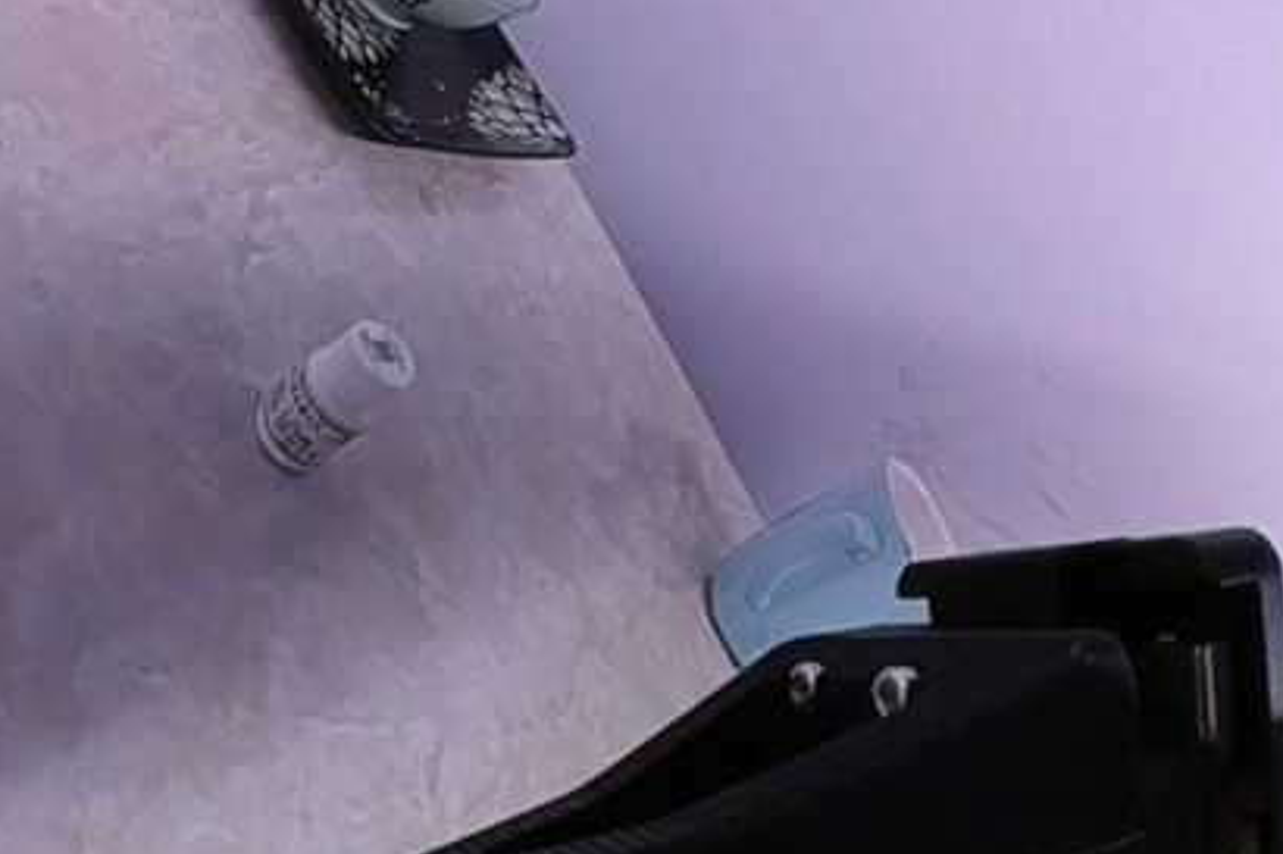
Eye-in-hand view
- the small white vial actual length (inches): 2
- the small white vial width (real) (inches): 1
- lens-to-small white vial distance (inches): 13
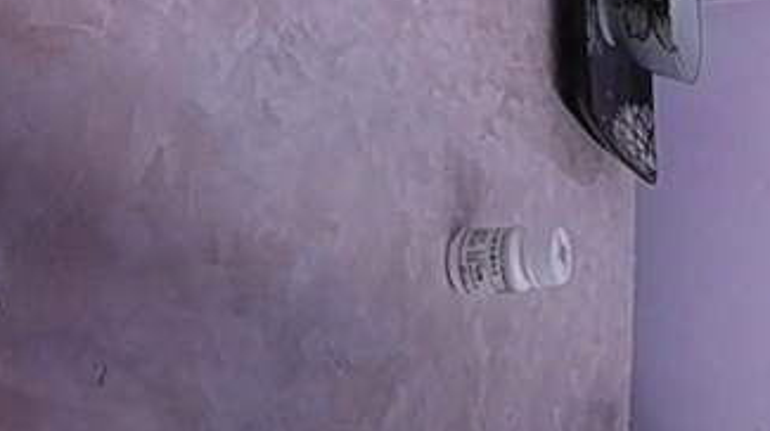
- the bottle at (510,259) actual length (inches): 2
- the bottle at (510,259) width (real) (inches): 1
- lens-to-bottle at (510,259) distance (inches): 14
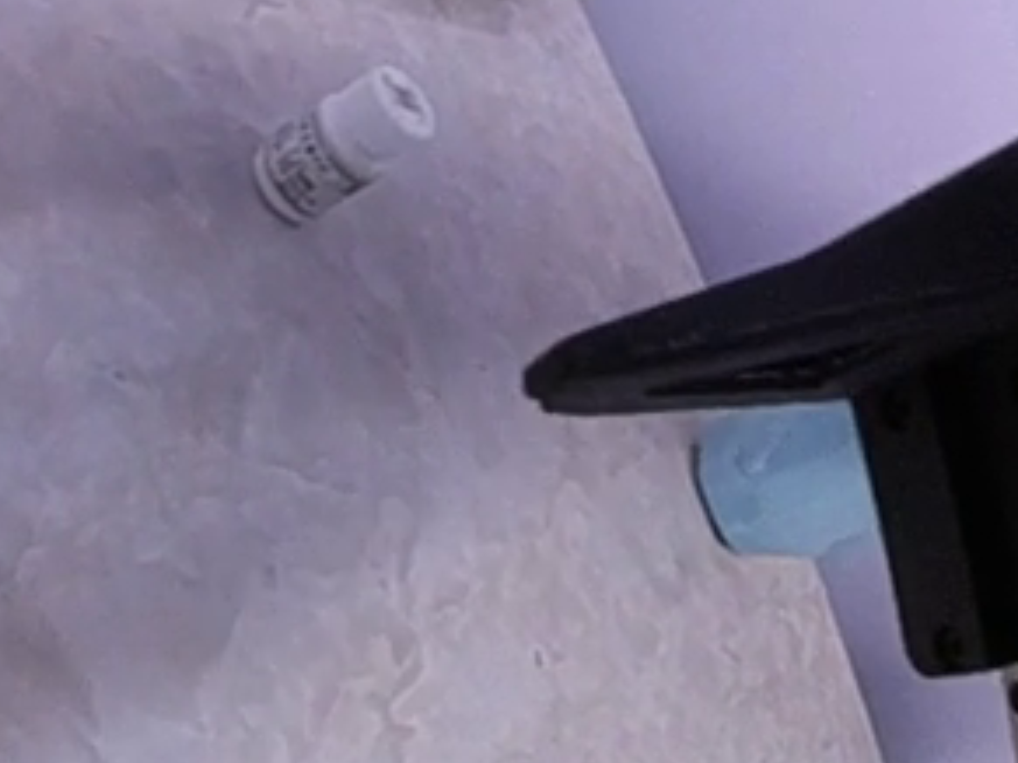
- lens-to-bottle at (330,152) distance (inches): 14
